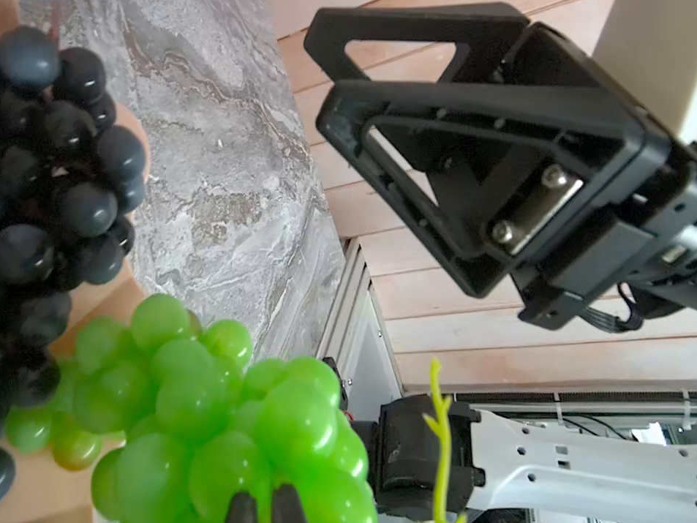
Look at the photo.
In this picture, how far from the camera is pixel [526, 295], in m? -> Approx. 0.182 meters
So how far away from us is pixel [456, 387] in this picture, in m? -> Approx. 0.850 meters
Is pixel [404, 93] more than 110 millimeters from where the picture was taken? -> Yes
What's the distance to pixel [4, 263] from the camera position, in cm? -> Approx. 13.0 centimeters
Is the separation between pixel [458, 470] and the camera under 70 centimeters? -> Yes
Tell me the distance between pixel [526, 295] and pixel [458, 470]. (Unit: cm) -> Approx. 27.9 centimeters
